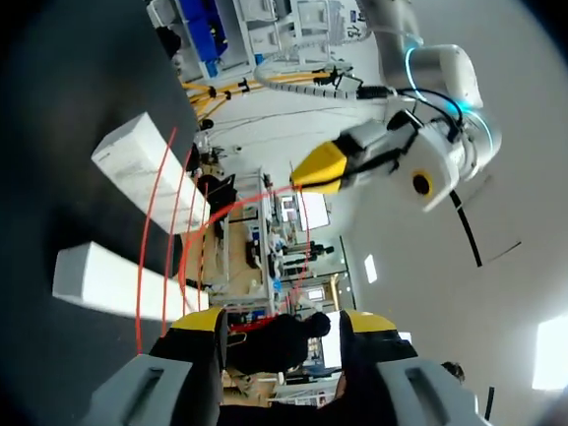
depth of point (448, 171)
Tell me briefly. Answer: Around 143 mm.
Any idea how far point (335, 282) is from point (448, 171)? Tell me briefly. Answer: Close to 6018 mm.
I need the actual distance from point (427, 203) to point (301, 211), not the on-screen one. Tell me briefly. Answer: roughly 2492 mm
Would point (161, 125) be more than 200 mm from the camera in this shot? Answer: Yes
At what distance from the camera does point (332, 93) appear? Tell me briefly. Answer: Depth: 165 mm.
